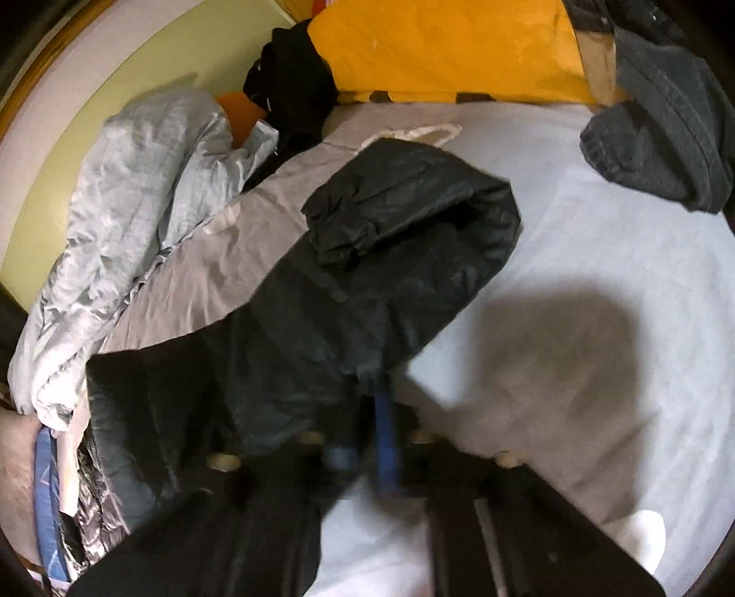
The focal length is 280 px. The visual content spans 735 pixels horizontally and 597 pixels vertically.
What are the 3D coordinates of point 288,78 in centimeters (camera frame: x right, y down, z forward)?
(-15.9, -48.3, 42.2)

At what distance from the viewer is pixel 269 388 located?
14.5 centimetres

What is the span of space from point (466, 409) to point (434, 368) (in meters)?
0.025

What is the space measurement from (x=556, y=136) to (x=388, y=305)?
0.213m

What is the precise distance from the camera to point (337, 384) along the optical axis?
133mm

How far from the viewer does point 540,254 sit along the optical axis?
0.408 feet

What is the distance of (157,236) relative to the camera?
40.8 centimetres

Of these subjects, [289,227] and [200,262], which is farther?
[200,262]

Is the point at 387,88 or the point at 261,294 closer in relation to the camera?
the point at 261,294

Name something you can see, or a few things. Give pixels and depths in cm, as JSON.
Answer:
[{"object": "jacket sleeve", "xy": [404, 239], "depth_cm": 15.0}, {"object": "sheet", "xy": [597, 257], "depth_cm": 10.7}]

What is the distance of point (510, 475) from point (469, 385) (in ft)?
0.166

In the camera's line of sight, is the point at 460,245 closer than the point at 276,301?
Yes

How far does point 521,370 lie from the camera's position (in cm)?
10.2

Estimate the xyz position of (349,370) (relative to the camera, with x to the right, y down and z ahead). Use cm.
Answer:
(-0.7, 2.9, 13.2)

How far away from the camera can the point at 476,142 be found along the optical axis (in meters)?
0.206

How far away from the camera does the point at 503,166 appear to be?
17.3 cm

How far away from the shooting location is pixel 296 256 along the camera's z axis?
18.8cm

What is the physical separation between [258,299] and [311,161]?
25.7cm
